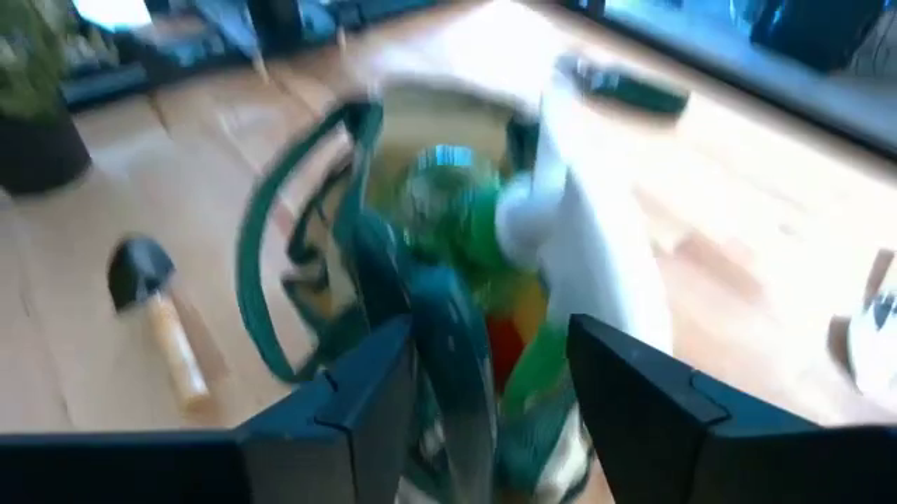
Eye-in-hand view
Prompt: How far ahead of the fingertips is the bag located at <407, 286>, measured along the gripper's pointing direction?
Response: 0.3 inches

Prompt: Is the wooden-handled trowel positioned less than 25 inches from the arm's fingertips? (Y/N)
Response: Y

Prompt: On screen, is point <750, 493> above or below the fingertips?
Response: below

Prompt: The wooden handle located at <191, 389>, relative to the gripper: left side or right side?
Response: left

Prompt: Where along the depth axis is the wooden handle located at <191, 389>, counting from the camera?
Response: 9.8 inches

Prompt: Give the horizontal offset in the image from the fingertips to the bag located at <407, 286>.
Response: 0.9 inches to the left

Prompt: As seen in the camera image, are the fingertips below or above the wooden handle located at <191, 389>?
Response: above

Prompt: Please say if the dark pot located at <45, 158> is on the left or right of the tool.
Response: left

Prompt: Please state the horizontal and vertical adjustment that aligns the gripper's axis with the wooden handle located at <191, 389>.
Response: 6.2 inches to the left, then 4.1 inches down

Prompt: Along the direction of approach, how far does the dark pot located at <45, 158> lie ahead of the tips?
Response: 10.1 inches

